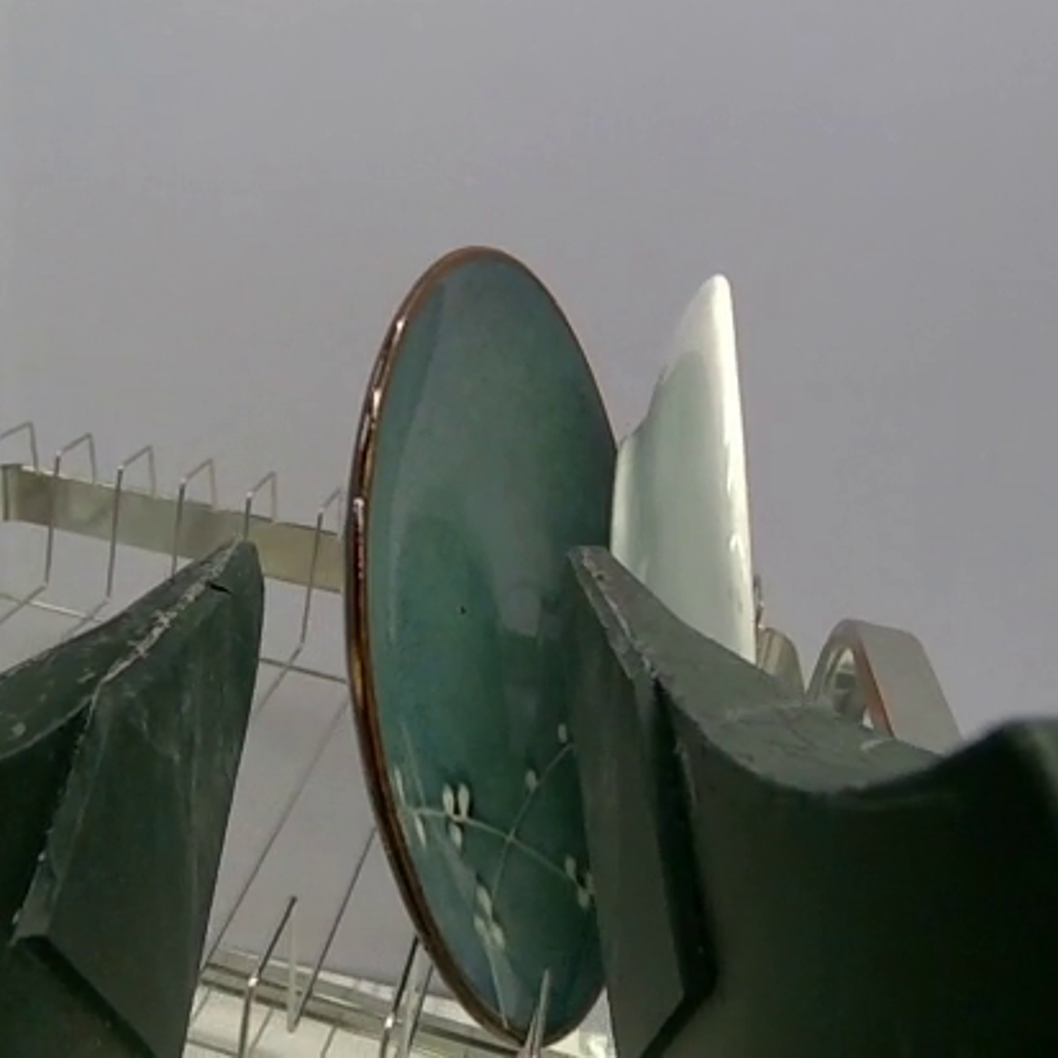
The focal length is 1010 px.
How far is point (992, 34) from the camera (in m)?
0.41
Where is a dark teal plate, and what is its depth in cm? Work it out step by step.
Position in the image: (482, 444)
Endpoints: (467, 1006), (486, 248)
Size in pixels = √((486 − 467)² + (1006 − 248)²) = 758 px
Physical size ≈ 18.0 cm
Depth = focal length × physical size / size in pixels = 1010 × 18.0 / 758 = 24.0 cm
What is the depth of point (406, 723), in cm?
20.1
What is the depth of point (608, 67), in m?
0.44
